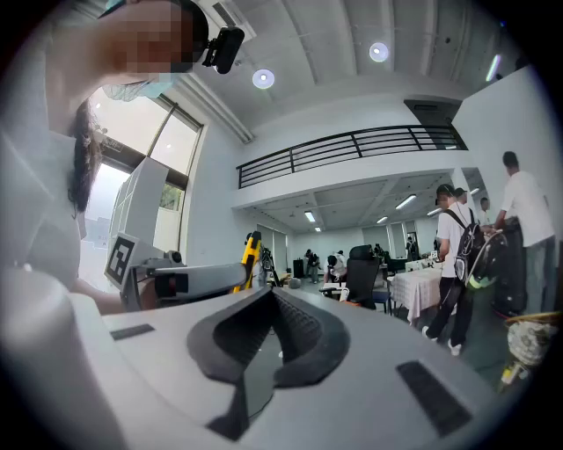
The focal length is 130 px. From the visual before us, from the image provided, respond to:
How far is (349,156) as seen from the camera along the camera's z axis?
2.494m

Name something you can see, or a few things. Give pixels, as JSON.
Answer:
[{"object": "knife", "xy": [250, 250]}]

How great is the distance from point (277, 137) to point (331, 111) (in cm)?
166.0

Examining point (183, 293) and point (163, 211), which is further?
point (163, 211)

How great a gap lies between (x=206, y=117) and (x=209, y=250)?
3.263 metres

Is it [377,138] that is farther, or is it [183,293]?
[377,138]

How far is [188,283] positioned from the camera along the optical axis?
0.320 feet

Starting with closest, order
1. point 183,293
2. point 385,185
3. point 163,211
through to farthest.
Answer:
point 183,293, point 163,211, point 385,185

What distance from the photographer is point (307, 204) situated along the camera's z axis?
3.754 m

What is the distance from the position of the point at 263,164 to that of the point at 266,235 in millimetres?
2463

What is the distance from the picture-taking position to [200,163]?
2.436m

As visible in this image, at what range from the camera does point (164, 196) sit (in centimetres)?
202.5

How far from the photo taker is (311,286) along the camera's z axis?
182.12 inches

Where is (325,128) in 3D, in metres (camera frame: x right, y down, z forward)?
(1.190, -2.395, 2.802)

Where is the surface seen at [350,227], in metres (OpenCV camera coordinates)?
(3.216, 0.121, 5.423)

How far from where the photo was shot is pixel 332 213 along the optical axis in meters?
4.780

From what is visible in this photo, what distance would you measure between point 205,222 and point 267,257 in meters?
1.409

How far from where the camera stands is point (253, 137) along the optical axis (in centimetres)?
369.7
